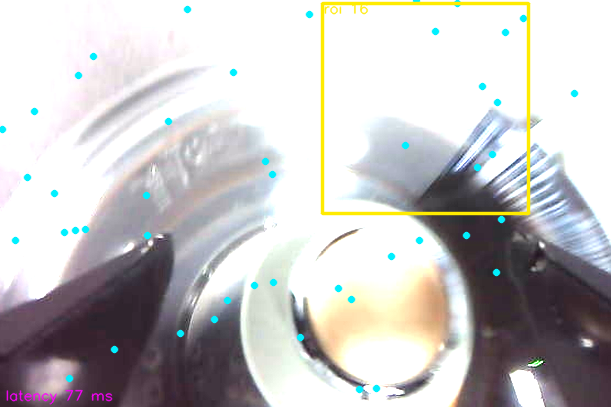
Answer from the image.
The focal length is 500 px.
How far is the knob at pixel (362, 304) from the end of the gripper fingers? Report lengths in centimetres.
1.7
